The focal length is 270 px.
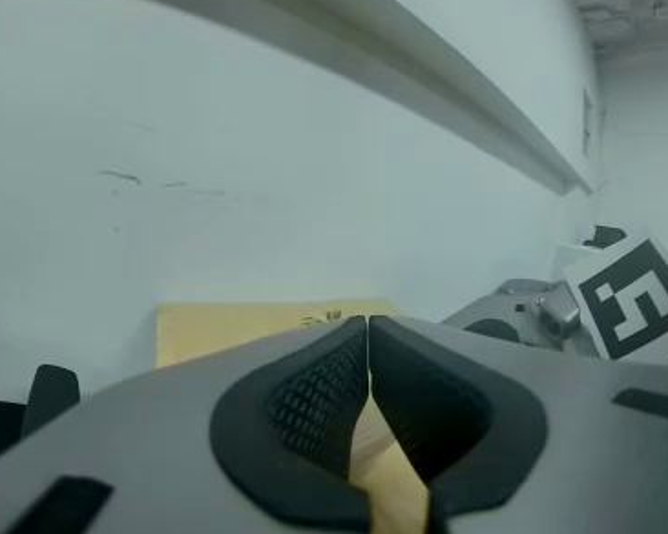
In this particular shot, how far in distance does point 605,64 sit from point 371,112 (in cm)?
301.9

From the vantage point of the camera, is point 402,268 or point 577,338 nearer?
point 577,338

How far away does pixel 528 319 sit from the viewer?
6.73 inches

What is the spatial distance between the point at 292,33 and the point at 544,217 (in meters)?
1.808

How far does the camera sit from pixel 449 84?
0.737 m

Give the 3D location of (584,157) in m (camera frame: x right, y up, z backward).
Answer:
(1.876, 0.699, -1.461)

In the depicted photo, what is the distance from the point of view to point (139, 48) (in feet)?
1.165

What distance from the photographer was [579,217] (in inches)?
75.62

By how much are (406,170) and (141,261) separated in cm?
72.7

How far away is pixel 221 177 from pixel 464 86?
81.1 centimetres

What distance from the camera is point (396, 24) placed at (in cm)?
48.3

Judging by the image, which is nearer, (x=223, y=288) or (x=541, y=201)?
(x=223, y=288)

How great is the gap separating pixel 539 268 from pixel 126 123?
2.210 metres

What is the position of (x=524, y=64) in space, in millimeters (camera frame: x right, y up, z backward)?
(767, 765, -740)

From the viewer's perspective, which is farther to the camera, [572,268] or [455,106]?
[455,106]

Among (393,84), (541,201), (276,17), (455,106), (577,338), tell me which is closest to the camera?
(577,338)

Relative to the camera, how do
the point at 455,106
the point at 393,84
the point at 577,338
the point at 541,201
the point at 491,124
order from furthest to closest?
1. the point at 541,201
2. the point at 491,124
3. the point at 455,106
4. the point at 393,84
5. the point at 577,338

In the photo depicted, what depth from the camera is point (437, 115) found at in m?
0.768

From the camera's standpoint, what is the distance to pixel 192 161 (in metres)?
0.499

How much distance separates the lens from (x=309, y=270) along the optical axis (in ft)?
2.396

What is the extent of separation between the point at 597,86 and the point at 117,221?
11.093 feet

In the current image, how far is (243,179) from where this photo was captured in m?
0.564

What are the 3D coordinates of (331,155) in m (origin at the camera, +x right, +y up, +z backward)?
(-0.010, 0.274, -0.642)
